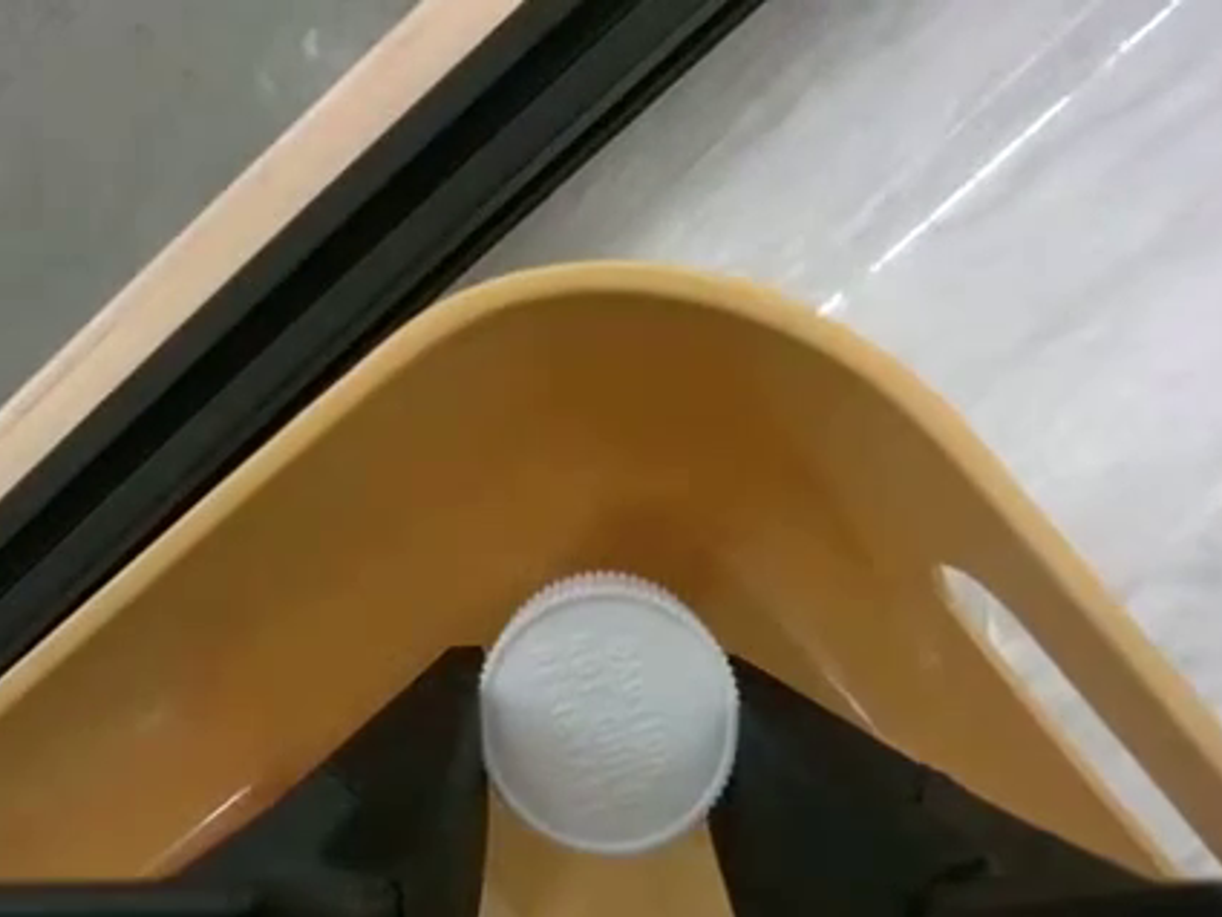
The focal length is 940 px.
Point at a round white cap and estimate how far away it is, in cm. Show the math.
Pixel: (609, 716)
Edge pixels: (609, 572), (609, 855)
Apparent size = 855 − 572 = 283 px
True size ≈ 2.7 cm
Distance from the camera = focal length × true size / apparent size = 940 × 2.7 / 283 = 9.0 cm
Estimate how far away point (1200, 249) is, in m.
0.143
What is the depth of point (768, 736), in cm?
8.4
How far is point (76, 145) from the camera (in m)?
1.035
